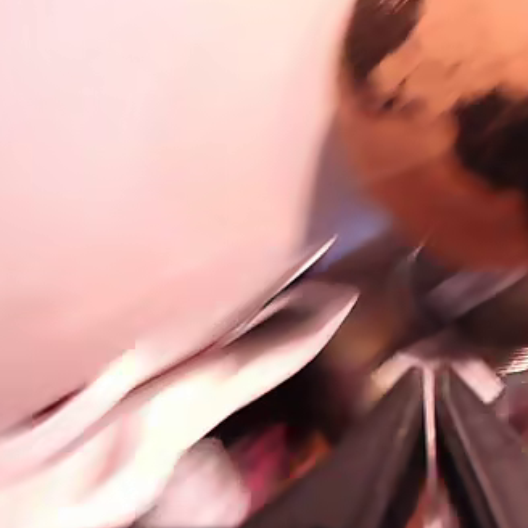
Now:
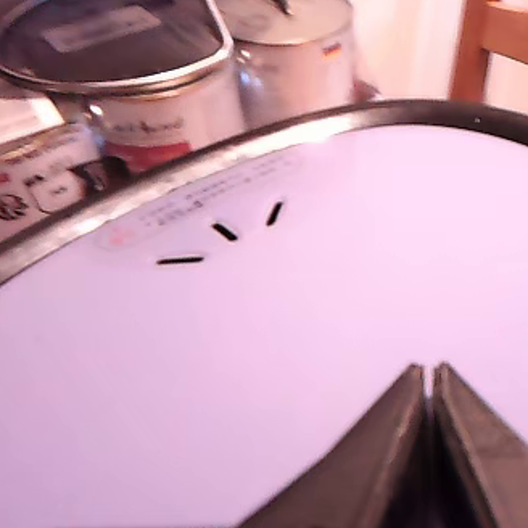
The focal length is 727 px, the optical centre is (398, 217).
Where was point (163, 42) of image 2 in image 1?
out of view
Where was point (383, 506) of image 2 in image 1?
on the gripper
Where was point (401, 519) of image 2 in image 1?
on the gripper
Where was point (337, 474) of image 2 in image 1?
on the gripper
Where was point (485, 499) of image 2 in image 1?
on the gripper
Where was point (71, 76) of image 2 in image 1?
[489, 346]
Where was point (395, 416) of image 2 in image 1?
on the gripper
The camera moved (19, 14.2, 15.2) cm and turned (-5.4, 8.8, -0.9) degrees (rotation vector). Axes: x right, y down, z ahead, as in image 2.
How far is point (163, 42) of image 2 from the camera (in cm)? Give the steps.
In image 1: out of view, so can't triangulate
Depth by eye ≈ 50.4 cm
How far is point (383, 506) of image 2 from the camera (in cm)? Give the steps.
In image 1: it moves with the camera, so can't triangulate
Depth by eye ≈ 8.6 cm
